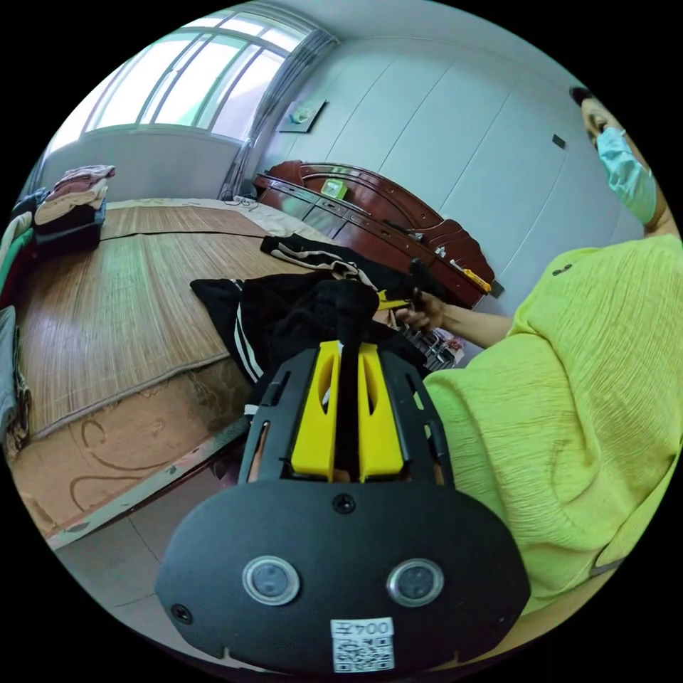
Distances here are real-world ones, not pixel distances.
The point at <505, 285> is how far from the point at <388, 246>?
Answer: 85.2 centimetres
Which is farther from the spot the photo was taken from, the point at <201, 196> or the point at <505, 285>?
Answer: the point at <201, 196>
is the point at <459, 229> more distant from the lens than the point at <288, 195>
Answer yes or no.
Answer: no
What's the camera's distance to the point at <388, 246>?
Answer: 117.6 centimetres
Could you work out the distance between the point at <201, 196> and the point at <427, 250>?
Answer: 260.9 centimetres
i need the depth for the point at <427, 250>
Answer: 108.5 centimetres
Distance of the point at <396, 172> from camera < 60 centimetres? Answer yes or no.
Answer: no
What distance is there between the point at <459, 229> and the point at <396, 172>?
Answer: 68.0 centimetres
